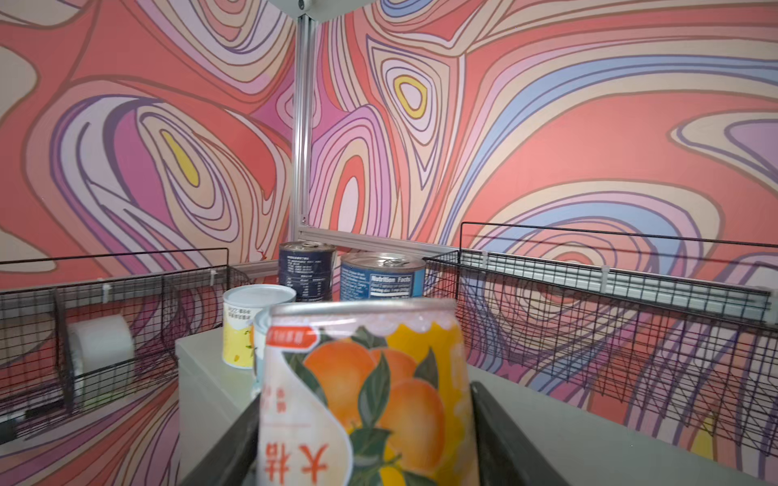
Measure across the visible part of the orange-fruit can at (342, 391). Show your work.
Physical size ~ 5.4 cm
Opposite edges: (261, 391), (469, 391)
Size in the image = 469 - 261 = 208 px
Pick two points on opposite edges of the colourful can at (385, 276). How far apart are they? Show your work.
Physical size ~ 7.7 cm
Opposite edges: (340, 276), (424, 276)
Size in the image = 424 - 340 = 84 px
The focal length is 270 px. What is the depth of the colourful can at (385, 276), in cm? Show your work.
Depth = focal length * physical size / size in the image = 270 * 7.7 / 84 = 24.8 cm
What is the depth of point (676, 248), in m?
0.349
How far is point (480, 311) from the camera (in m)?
0.488
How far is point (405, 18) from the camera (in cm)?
56.0
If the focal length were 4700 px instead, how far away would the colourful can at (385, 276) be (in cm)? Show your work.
Depth = focal length * physical size / size in the image = 4700 * 7.7 / 84 = 430.8 cm
